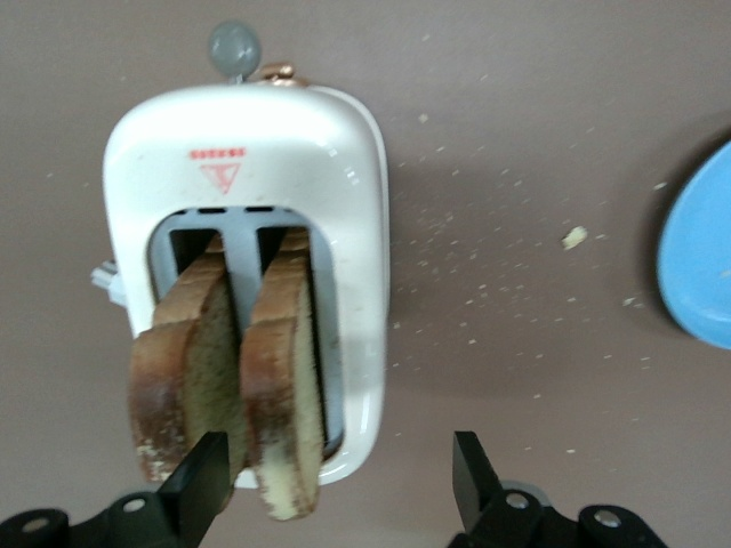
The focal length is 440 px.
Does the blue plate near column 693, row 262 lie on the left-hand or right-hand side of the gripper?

Right, as far as I can tell.

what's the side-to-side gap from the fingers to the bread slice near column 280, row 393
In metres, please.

Something like 0.021 metres to the left.

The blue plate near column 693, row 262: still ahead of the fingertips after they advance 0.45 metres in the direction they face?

No

